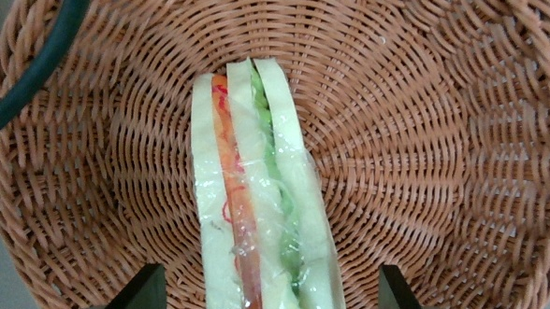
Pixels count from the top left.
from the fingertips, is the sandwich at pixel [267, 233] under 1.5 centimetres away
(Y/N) N
